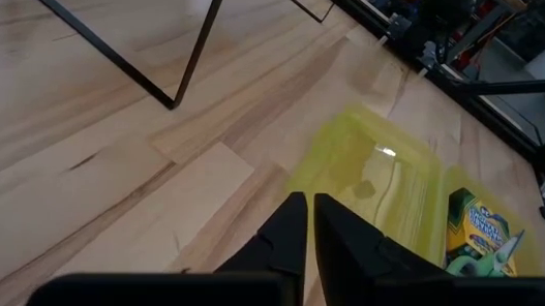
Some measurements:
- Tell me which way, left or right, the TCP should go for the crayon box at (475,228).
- right
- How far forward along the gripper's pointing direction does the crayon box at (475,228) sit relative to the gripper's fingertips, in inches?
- 8.3 inches
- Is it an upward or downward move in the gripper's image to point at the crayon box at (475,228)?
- down
